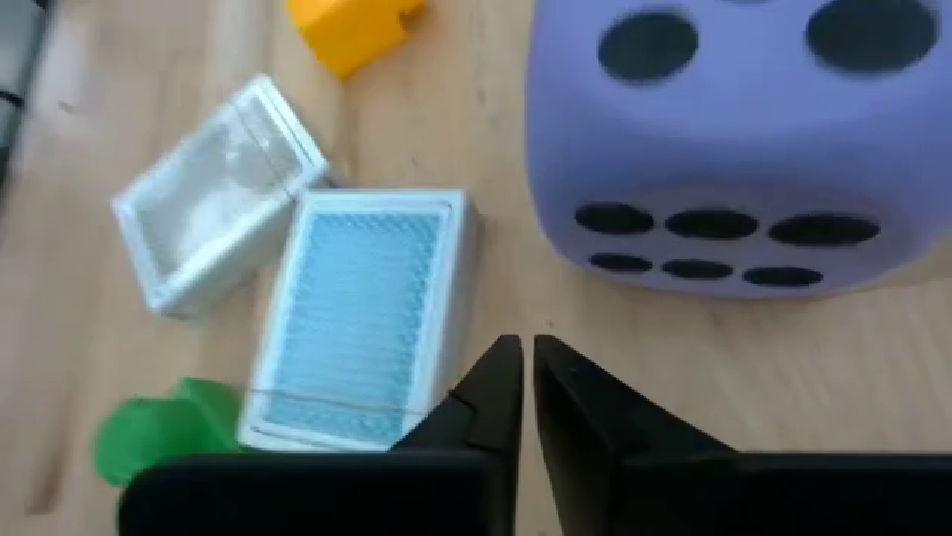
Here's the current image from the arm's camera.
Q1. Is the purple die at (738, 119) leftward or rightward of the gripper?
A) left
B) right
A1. B) right

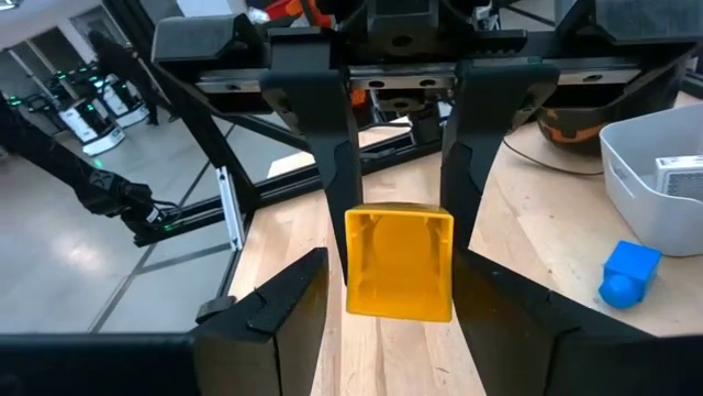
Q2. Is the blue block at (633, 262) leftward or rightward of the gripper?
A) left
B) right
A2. B) right

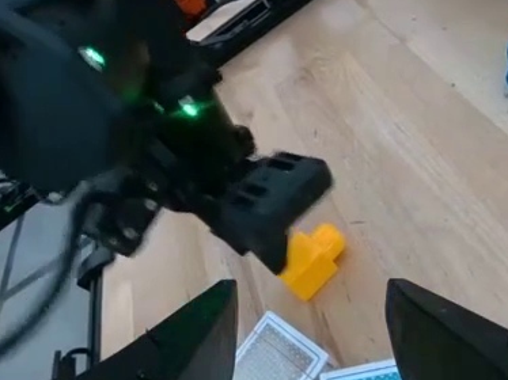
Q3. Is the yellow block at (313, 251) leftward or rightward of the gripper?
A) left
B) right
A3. B) right

